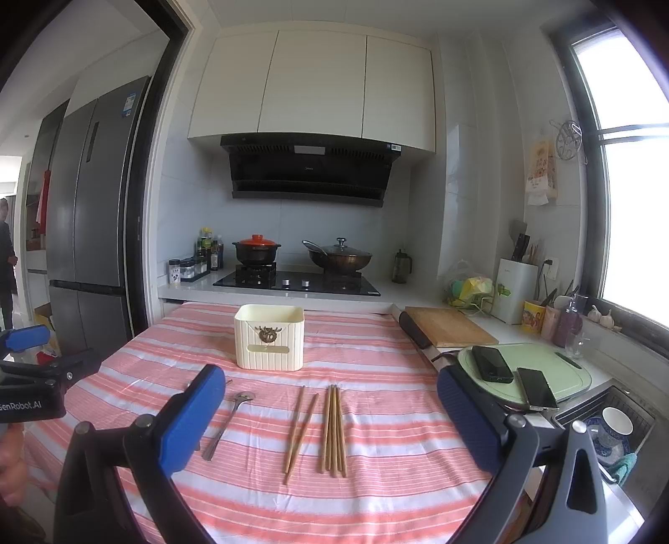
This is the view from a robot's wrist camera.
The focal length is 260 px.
Operator: red-lidded pot visible?
Robot: Yep.
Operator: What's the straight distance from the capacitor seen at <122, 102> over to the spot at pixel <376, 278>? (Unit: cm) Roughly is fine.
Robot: Not in view.
Operator: the depth at the wooden cutting board seen at <450, 327>? (Unit: cm) Roughly is fine.
Robot: 73
Operator: At which pixel can you see the lidded wok, and how far away, in cm?
Robot: <340, 255>, 116 centimeters
Operator: Where in the image can you see the black range hood?
Robot: <310, 172>
Operator: How far away does the spot at pixel <209, 152> sit from the point where this was shot? (Unit: cm) Roughly is fine.
Robot: 128
